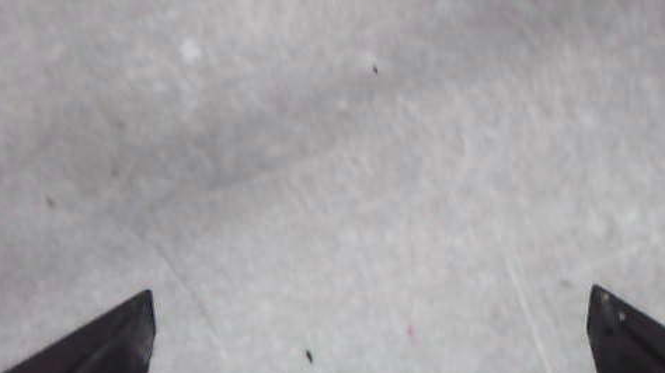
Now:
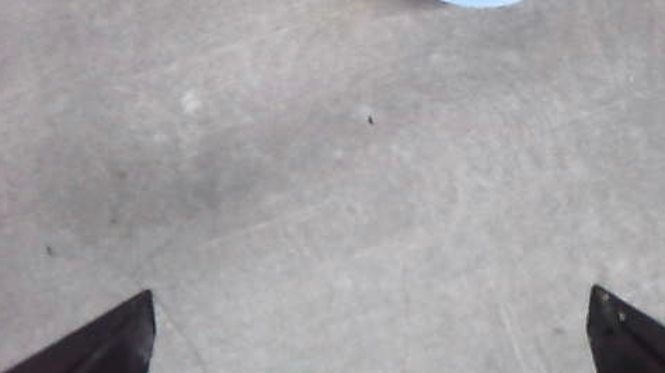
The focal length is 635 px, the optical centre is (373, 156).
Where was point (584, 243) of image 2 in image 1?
[593, 195]
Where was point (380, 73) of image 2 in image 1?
[386, 21]
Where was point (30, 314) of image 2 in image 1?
[32, 266]
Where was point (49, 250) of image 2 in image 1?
[50, 202]
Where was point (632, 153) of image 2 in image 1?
[644, 103]
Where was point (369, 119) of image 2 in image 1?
[374, 69]
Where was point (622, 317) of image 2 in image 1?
on the gripper
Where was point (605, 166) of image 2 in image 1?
[616, 116]
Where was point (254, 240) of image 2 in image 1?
[257, 192]
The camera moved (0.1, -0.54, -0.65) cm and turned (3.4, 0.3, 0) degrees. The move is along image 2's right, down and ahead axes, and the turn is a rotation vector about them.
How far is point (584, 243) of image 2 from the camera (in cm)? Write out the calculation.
Match in image 1: (593, 195)
Lens distortion: small
With the camera's turn undone = (593, 195) rotated by (-3.4, -0.3, 0) degrees = (590, 233)
Shift in y = 233 - 243 = -10 px
Pixels from centre = 233 - 156 = 77 px
Depth = (focal length * move down - pixels from centre * move ahead) / shift = (635 * (-0.54) - 77 * (-0.65)) / (-10) = (-342.9 - (-50.05)) / (-10) = -292.85 / (-10) = 29.3 cm
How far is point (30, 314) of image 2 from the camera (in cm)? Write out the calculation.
Match in image 1: (32, 266)
Lens distortion: small
With the camera's turn undone = (32, 266) rotated by (-3.4, -0.3, 0) degrees = (24, 306)
Shift in y = 306 - 314 = -8 px, too small to triangulate
Estimated depth: about 27.0 cm
